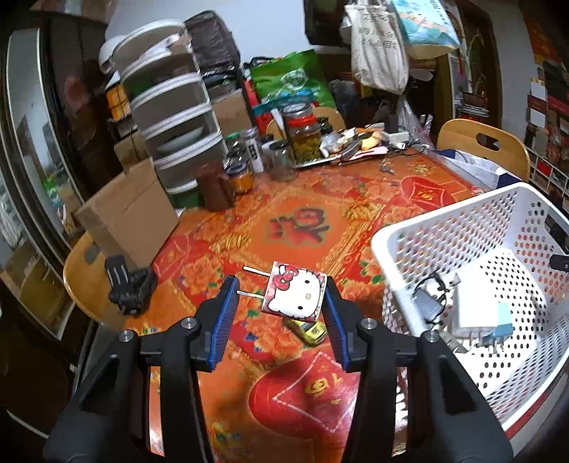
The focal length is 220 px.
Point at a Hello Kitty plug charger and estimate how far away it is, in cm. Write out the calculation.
Pixel: (294, 295)
Edge pixels: (275, 315), (288, 264)
Apparent size = √((288 - 275)² + (315 - 264)²) = 53 px
True size ≈ 2.6 cm
Depth = focal length · true size / apparent size = 220 · 2.6 / 53 = 10.8 cm
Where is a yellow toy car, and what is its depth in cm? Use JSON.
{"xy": [308, 329], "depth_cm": 23.5}
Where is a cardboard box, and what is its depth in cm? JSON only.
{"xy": [128, 213], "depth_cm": 40.3}
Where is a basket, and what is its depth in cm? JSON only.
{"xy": [398, 232], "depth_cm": 18.6}
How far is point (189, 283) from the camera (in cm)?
37.9
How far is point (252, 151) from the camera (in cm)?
64.0
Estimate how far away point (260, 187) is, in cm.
62.3
